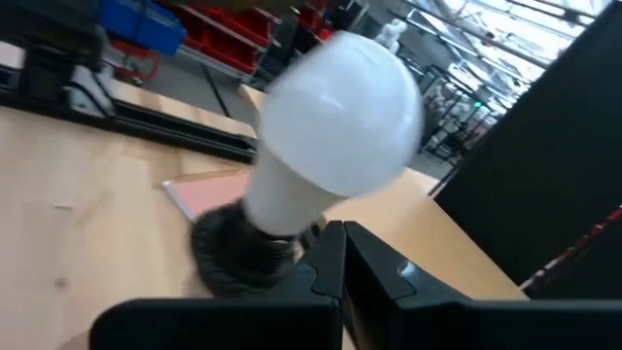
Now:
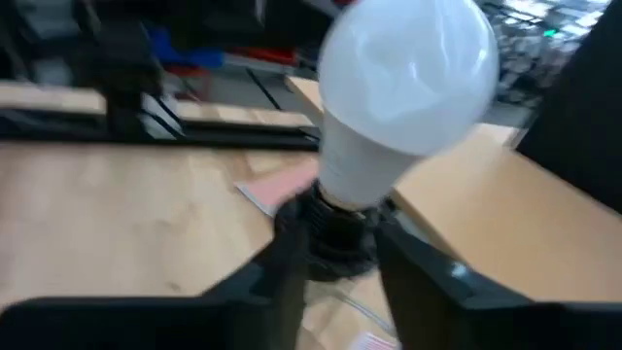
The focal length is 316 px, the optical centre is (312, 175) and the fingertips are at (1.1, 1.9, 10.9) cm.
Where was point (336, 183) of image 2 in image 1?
[261, 208]
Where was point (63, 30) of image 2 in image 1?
out of view
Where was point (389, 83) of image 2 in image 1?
[325, 129]
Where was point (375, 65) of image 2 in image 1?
[317, 112]
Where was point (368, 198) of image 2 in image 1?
[290, 228]
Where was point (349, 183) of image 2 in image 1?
[273, 210]
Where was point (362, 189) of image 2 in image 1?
[285, 218]
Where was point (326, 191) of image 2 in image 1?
[249, 213]
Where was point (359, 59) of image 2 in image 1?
[304, 104]
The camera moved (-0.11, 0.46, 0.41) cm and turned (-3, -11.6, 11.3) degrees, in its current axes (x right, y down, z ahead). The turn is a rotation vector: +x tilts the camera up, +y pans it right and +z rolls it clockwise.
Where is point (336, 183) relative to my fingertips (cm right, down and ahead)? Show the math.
Match in image 1: (261, 208)
Lens distortion: small
With the camera's turn undone = (261, 208) rotated by (3, 11.6, -11.3) degrees = (331, 194)
Disparity in y = 194 − 183 = 11 px
Pixels from centre = 194 − 175 = 19 px
Depth = (focal length × move down − pixels from centre × move ahead) / disparity = (316 × 0.46 − 19 × 0.41) / 11 = (145.36 − 7.79) / 11 = 137.57 / 11 = 12.5 cm
Right of the camera = (x − centre x) × depth / focal length = (336 − 312) × 12.5 / 316 = 0.9 cm
Down from the camera = (y − centre y) × depth / focal length = (183 − 175) × 12.5 / 316 = 0.3 cm
From the fingertips = (right, down, depth) − fingertips = (0.9, 0.3, 12.5) − (1.1, 1.9, 10.9) = (-0.2, -1.6, 1.6) cm
Between the fingers? no
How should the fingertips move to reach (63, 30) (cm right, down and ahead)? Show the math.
Match in image 1: out of view, so can't triangulate
Depth by eye ≈ 12.6 cm
Right of the camera ≈ -10.1 cm
Down from the camera ≈ -5.9 cm
From the fingertips = (right, down, depth) − fingertips = (-10.1, -5.9, 12.6) − (1.1, 1.9, 10.9) = (-11.2, -7.8, 1.7) cm
Between the fingers? no
